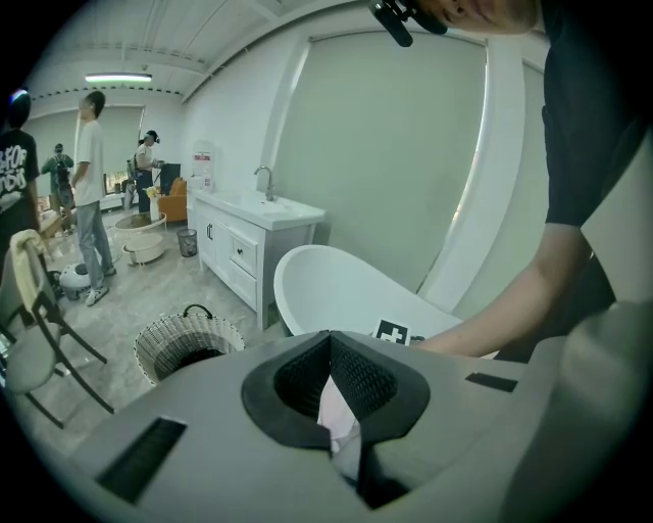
**Question:** I'm checking: the white vanity near (251, 240) further than 30 centimetres from the camera? Answer in JSON.
**Answer:** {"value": true}

**Question:** the depth at the point at (278, 291), in centimeters? A rough figure will do. Answer in JSON.
**Answer:** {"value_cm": 49}

**Question:** the point at (265, 310) further from lens than the point at (300, 125)
Answer in JSON.
**Answer:** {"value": false}

**Question:** In this picture, how far from the camera is the point at (341, 205), in centimeters? A rough figure will do. Answer in JSON.
**Answer:** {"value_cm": 117}

**Question:** Camera-to-point at (242, 174) range, in centimeters? A rough figure will do. Answer in JSON.
**Answer:** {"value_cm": 141}

**Question:** How far back from the lens is the point at (330, 263), in centimeters? A rough figure will do. Answer in JSON.
**Answer:** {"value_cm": 89}

